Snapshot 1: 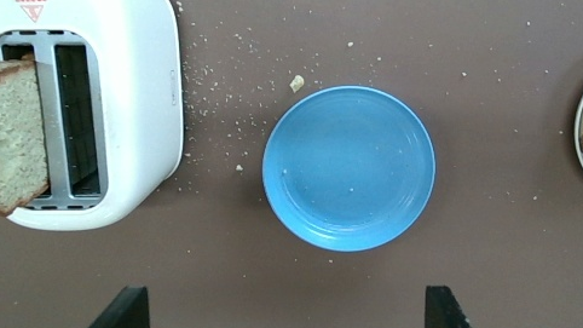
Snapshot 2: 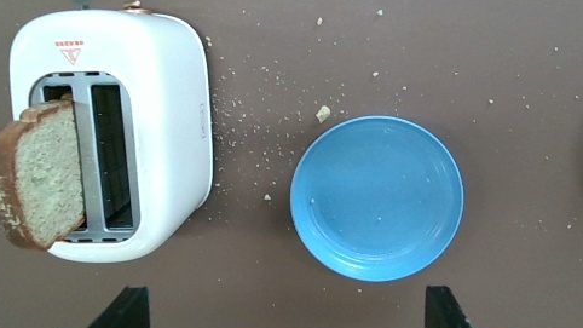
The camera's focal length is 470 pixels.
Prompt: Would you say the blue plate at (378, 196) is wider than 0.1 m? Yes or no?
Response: Yes

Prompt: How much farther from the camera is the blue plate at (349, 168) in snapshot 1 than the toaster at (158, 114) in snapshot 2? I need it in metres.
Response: 0.158 m

